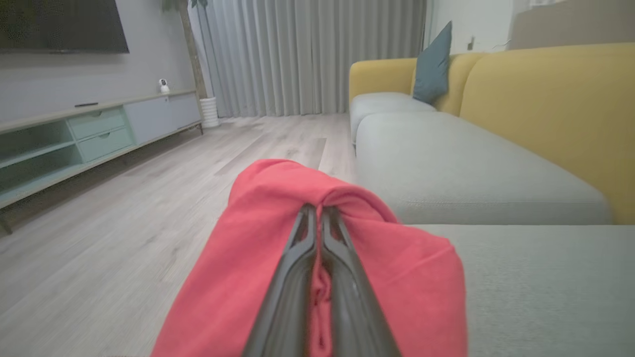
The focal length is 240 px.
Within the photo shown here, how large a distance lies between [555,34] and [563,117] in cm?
74.9

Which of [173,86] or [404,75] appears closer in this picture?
[404,75]

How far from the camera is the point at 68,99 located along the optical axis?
1721mm

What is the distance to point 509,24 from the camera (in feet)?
4.749

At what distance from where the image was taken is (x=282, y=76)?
139.15 inches

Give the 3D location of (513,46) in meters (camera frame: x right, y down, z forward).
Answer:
(1.195, -0.873, 1.415)

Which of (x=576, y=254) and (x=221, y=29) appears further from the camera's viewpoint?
(x=221, y=29)

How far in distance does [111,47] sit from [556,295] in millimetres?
2959

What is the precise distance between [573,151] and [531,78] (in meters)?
0.365

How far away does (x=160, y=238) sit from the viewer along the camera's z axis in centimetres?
107.1

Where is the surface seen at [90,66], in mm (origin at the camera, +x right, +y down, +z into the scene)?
(-1859, -1008, 1869)

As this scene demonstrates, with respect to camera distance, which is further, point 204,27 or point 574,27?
point 204,27

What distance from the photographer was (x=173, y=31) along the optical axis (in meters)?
2.822

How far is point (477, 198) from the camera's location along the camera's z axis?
22.19 inches

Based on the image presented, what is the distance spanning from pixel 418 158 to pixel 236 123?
3112mm

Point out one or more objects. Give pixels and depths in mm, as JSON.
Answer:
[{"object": "teal cushion", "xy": [433, 64], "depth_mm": 1646}]

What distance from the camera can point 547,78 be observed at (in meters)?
0.791

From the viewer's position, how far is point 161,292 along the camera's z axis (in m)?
0.801
